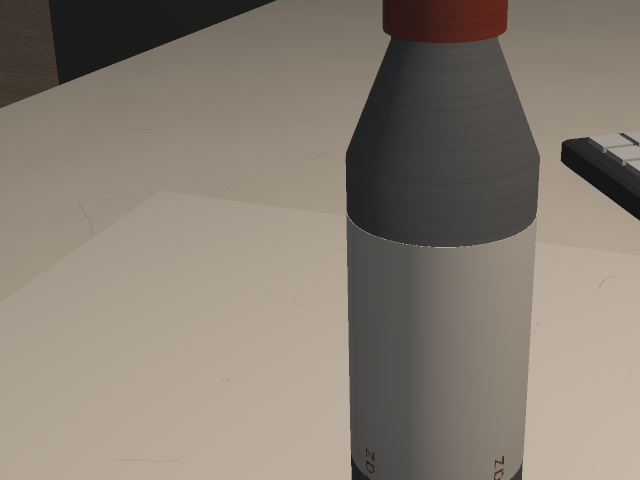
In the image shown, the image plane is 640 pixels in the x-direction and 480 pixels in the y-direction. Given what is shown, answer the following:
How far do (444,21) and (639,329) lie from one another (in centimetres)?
19.8

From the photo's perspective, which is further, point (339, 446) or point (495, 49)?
point (339, 446)

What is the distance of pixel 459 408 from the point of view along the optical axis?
0.288 m

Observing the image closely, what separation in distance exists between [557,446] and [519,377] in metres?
0.061

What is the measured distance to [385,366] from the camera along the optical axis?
11.39 inches

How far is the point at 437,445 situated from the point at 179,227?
0.245 meters

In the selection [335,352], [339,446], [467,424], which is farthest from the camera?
[335,352]

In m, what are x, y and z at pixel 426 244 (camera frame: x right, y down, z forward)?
(0.026, 0.001, 0.270)

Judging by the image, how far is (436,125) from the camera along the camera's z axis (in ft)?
0.863

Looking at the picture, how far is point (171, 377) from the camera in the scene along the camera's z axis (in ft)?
1.281

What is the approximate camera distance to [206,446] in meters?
0.352

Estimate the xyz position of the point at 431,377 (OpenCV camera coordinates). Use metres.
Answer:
(0.028, 0.035, 0.285)

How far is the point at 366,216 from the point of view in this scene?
10.92 inches

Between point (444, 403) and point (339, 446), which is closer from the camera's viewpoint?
point (444, 403)

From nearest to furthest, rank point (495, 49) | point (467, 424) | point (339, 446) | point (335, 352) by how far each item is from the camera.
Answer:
point (495, 49) → point (467, 424) → point (339, 446) → point (335, 352)

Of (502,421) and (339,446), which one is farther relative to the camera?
(339,446)

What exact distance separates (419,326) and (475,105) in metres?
0.057

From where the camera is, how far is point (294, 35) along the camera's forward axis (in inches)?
33.24

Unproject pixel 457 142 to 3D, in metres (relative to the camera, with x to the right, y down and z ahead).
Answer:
(0.032, -0.023, 0.263)

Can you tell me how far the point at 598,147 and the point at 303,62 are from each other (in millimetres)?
279

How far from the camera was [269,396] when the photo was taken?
14.86 inches

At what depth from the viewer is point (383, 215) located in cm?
27.3

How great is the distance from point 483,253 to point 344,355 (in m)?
0.138
